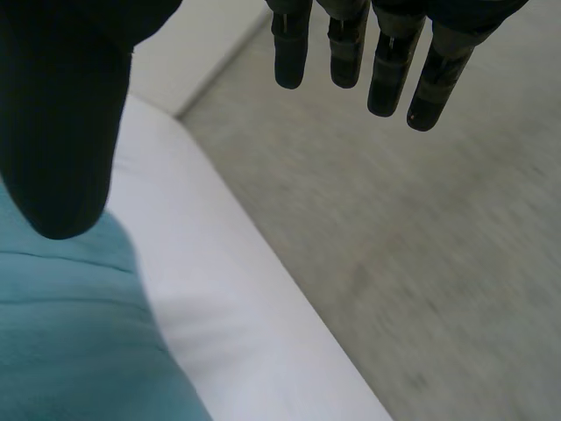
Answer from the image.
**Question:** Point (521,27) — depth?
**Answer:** 53.4 centimeters

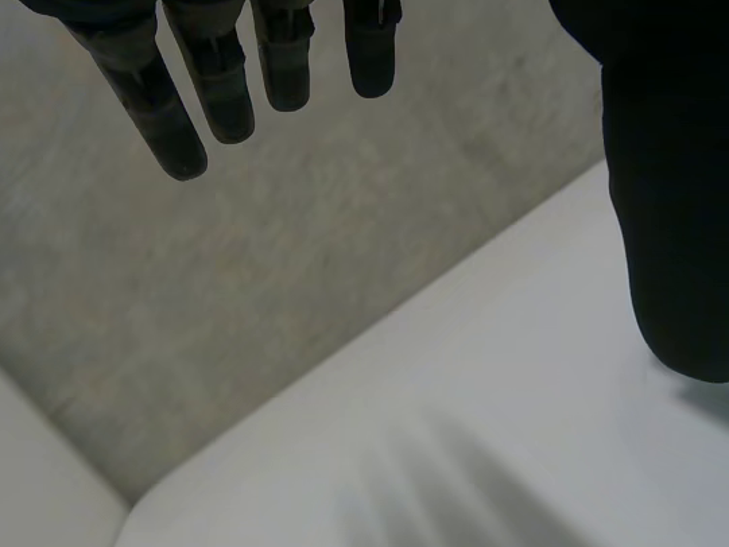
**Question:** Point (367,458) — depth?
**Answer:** 39.2 centimeters

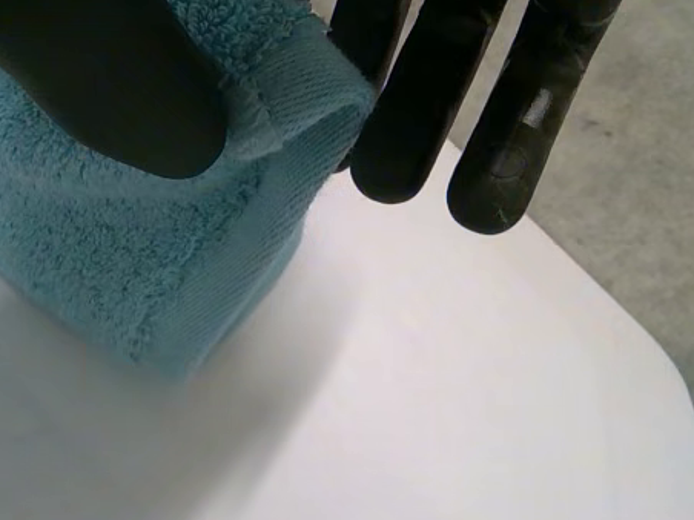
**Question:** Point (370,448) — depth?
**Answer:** 23.7 centimeters

